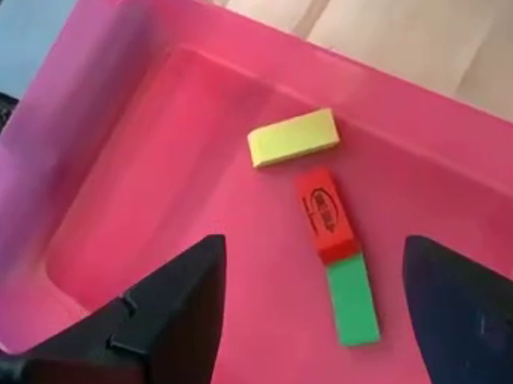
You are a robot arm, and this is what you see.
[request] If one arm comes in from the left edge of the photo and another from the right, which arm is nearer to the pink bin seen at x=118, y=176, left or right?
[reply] Left.
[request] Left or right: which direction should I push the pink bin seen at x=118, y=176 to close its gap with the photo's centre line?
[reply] Right.
